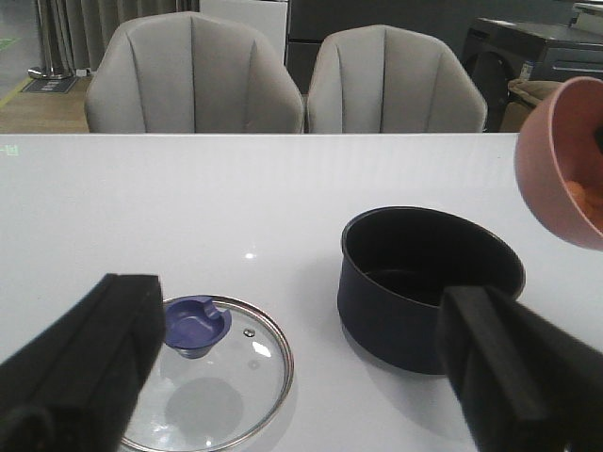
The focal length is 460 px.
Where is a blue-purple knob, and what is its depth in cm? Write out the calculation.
Pixel: (196, 325)
Endpoints: (198, 296), (198, 357)
Size in the image = 357 - 296 = 61 px
Real size ~ 5.4 cm
Depth = focal length * real size / size in the image = 460 * 5.4 / 61 = 40.7 cm
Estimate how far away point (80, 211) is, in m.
0.622
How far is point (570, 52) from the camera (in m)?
1.852
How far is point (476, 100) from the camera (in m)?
1.178
